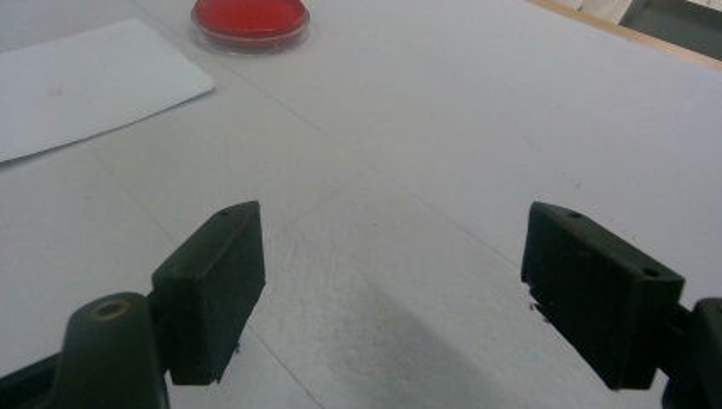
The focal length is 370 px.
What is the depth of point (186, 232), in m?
0.148
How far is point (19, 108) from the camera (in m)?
0.186
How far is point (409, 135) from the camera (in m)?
0.204
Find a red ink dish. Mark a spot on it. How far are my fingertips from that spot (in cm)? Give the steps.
Where the fingertips would meet: pixel (389, 225), depth ≈ 11.2 cm
Red ink dish: pixel (244, 26), depth ≈ 24.0 cm
Forward = object depth − fingertip depth = 24.0 − 11.2 = 12.8 cm
Right of the fingertips ≈ -8.4 cm
Down from the fingertips ≈ -12.2 cm
Straight-line distance = √(forward² + right² + down²) = √(12.8² + (-8.4)² + (-12.2)²) = 19.6 cm
